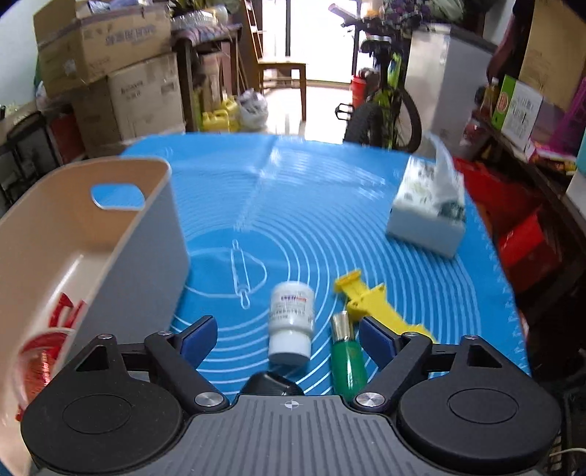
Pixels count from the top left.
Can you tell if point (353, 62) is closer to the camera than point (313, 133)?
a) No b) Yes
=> a) No
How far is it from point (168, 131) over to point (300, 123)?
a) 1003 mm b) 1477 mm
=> a) 1003 mm
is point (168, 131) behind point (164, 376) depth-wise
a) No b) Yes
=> b) Yes
